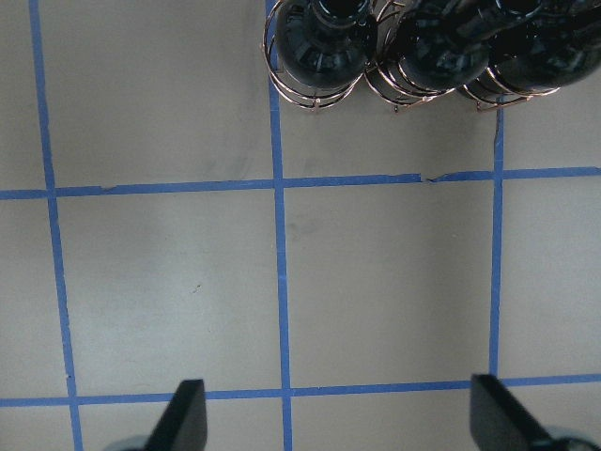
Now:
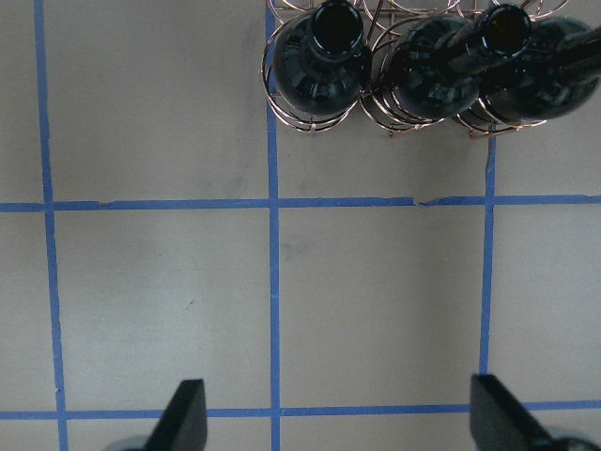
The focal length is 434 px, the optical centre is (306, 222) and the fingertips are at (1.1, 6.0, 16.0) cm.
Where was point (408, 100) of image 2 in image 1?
[415, 70]
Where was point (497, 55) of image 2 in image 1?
[511, 16]
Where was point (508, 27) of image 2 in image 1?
out of view
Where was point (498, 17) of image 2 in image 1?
out of view
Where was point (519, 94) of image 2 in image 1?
[530, 61]
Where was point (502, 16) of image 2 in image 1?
out of view
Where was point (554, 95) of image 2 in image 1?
[567, 60]
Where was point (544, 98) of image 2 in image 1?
[556, 64]
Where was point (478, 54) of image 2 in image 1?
[491, 16]
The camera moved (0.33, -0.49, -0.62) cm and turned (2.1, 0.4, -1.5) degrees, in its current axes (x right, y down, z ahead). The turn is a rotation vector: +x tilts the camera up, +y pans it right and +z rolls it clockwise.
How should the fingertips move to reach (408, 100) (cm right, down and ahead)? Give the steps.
Match in image 1: (415, 70)
Lens distortion: small
Without the rotation = (415, 70) rotated by (-2.1, -0.4, 1.5) degrees = (414, 91)
Shift in y = 91 − 100 = -9 px, too small to triangulate
Depth ≈ 31.3 cm
Right of the camera = (x − centre x) × depth ÷ focal length = (408 − 306) × 31.3 ÷ 434 = 7.4 cm
Down from the camera = (y − centre y) × depth ÷ focal length = (100 − 222) × 31.3 ÷ 434 = -8.8 cm
From the fingertips = (right, down, depth) − fingertips = (7.4, -8.8, 31.3) − (1.1, 6.0, 16.0) = (6.3, -14.8, 15.3) cm
If I closed now, would that point be between the fingertips? no
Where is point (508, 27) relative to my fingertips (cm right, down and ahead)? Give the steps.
Match in image 1: out of view, so can't triangulate
Depth ≈ 21.6 cm
Right of the camera = (x − centre x) × depth ÷ focal length = (508 − 306) × 21.6 ÷ 434 = 10.1 cm
Down from the camera = (y − centre y) × depth ÷ focal length = (27 − 222) × 21.6 ÷ 434 = -9.7 cm
From the fingertips = (right, down, depth) − fingertips = (10.1, -9.7, 21.6) − (1.1, 6.0, 16.0) = (9.0, -15.7, 5.6) cm
If I closed now, would that point be between the fingertips? no
